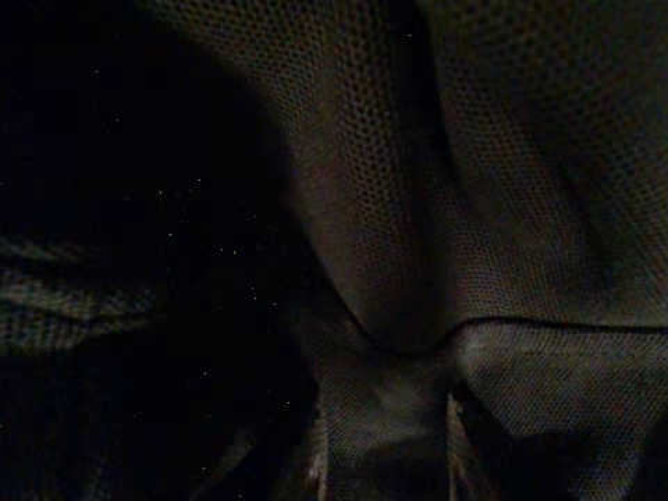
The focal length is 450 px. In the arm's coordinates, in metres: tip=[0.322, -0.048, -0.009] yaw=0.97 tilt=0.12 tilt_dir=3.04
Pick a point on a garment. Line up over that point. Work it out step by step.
Garment: at (546, 327)
Going straight down, the gripper lands at: (386, 411)
Error right in the picture ≈ 0.031 m
Error up in the picture ≈ 0.021 m
Picture right, in the arm's axes = (cos(yaw), sin(yaw)) = (cos(0.97), sin(0.97)) = (0.565, 0.825)
Picture up, in the arm's axes = (-sin(yaw), cos(yaw)) = (-0.825, 0.565)
Move = error right * picture right + error up * picture up = 0.031 * (0.565, 0.825) + 0.021 * (-0.825, 0.565) = (0.000, 0.037) m
New position = tip + move = (0.322, -0.048) + (0.000, 0.037) = (0.322, -0.011) m
Length of the move = sqrt(0.000^2 + 0.037^2) = 0.037 m
Already lined up (within 0.02 m)? 0.037 >= 0.02, so no
